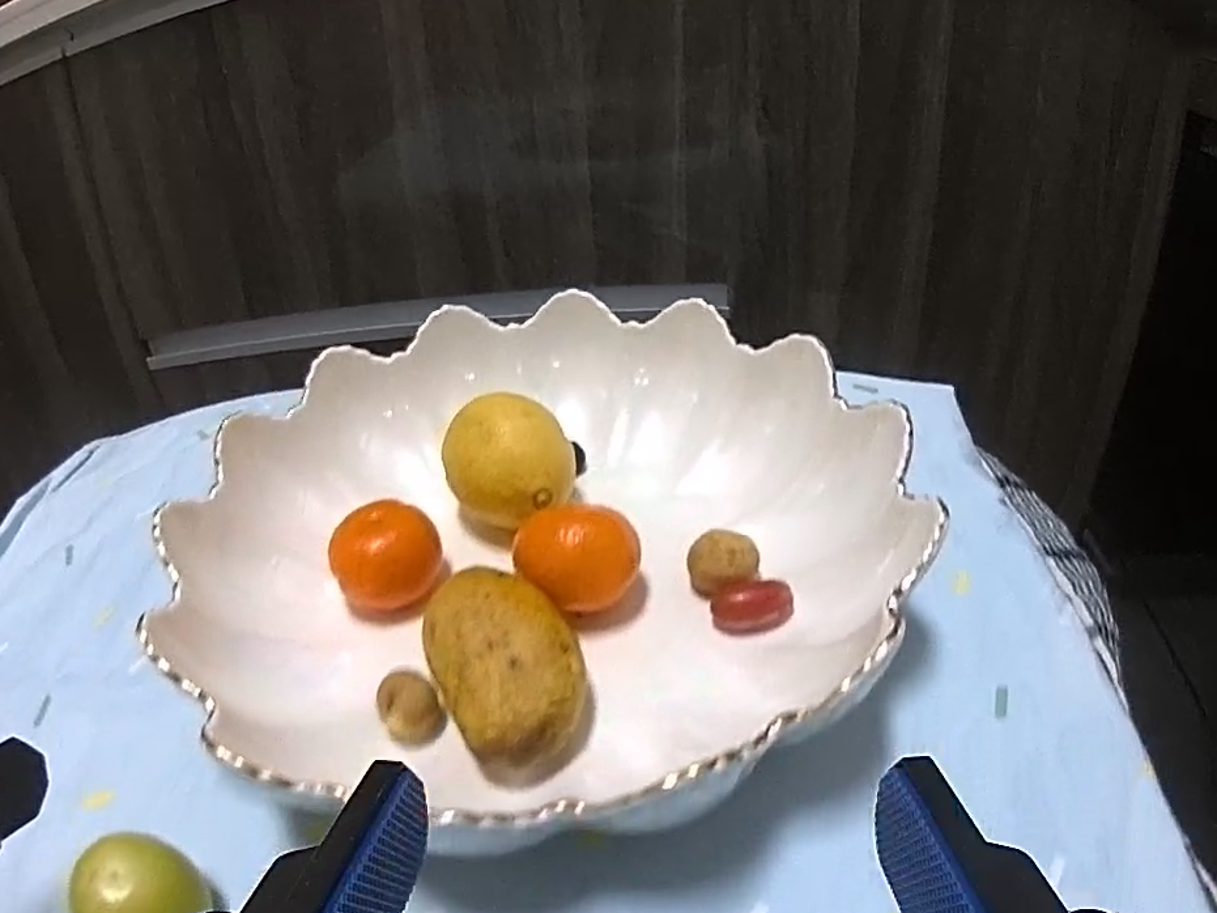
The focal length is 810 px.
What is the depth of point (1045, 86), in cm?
54.0
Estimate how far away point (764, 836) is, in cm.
23.9
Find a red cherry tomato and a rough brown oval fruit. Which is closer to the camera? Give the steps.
Red cherry tomato: at (749, 606), depth ≈ 29.2 cm
Rough brown oval fruit: at (505, 671), depth ≈ 24.5 cm
Depths: 24.5 < 29.2
Answer: rough brown oval fruit
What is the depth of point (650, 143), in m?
0.59
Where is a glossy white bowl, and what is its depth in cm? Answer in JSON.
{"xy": [246, 495], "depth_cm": 30.6}
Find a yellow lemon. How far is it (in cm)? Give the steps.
Location: (507, 458)
Edge pixels: (451, 491), (558, 423)
Apparent span = sqrt((558 - 451)^2 + (491 - 423)^2) = 127 px
Real span ≈ 5.1 cm
Distance = focal length * real span / apparent span = 810 * 5.1 / 127 = 32.5 cm
